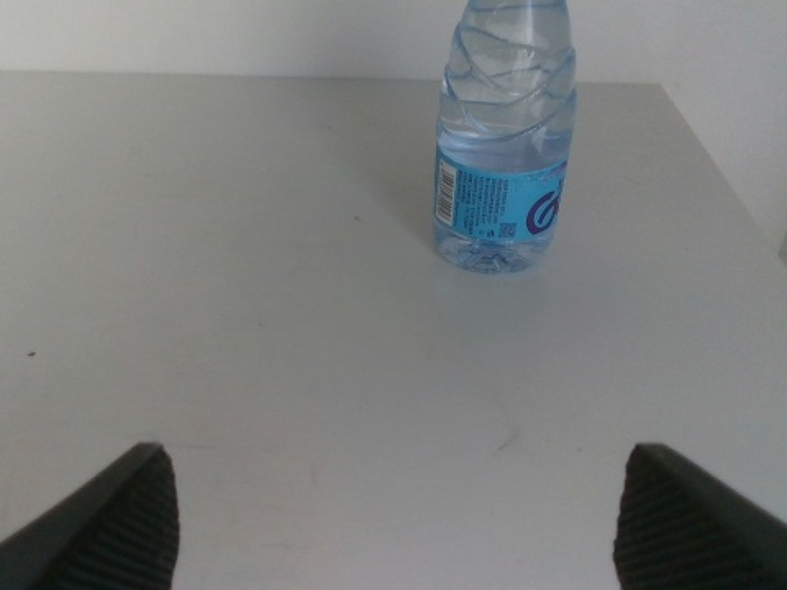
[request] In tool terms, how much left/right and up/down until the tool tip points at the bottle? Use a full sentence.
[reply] You point straight at the bottle after moving 59 millimeters right and 39 millimeters up.
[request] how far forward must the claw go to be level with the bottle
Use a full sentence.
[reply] The approach-axis offset between the TCP and the bottle is 240 millimeters.
